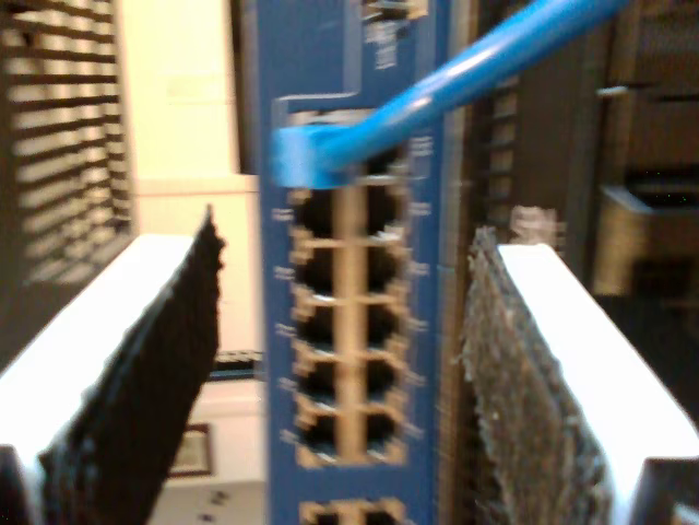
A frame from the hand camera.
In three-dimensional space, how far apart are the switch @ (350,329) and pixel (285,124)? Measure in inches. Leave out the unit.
2.0
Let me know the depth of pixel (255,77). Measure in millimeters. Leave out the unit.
144
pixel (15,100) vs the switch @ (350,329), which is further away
pixel (15,100)
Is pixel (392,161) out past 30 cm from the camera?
no
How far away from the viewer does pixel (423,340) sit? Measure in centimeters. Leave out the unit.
15.8
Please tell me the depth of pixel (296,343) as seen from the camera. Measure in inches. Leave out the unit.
6.3
